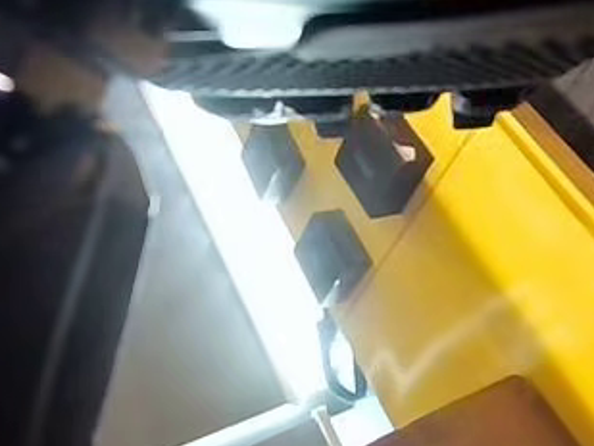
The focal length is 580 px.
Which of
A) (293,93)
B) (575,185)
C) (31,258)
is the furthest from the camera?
(575,185)

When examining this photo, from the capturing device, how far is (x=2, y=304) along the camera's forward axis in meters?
0.05

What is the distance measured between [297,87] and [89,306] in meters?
0.04

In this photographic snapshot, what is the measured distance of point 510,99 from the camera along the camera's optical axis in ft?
0.30

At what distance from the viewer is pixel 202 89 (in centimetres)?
7.5

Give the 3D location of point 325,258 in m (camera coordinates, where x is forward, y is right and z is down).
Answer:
(0.927, 0.047, 0.059)

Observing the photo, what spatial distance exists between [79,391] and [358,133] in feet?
2.29

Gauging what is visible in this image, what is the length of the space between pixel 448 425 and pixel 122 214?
21.53 inches

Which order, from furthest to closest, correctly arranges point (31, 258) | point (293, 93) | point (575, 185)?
point (575, 185)
point (293, 93)
point (31, 258)

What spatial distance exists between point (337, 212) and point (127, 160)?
81.3 cm

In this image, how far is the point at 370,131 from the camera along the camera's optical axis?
2.384ft

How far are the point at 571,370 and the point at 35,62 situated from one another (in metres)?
0.63

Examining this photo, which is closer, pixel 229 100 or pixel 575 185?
pixel 229 100

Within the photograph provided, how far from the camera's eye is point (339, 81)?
0.07 meters

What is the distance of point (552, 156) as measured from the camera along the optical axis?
22.22 inches

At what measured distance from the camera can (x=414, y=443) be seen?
1.723 ft

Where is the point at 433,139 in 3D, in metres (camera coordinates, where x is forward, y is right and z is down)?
(0.692, 0.164, -0.099)

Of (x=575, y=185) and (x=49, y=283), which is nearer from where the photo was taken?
(x=49, y=283)

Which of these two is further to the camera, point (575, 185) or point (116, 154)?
point (575, 185)

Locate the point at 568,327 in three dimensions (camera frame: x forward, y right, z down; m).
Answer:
(0.583, 0.273, 0.106)

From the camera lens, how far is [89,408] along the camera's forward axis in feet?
0.22

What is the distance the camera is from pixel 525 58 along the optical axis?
71 millimetres

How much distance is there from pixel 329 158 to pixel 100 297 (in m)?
0.81
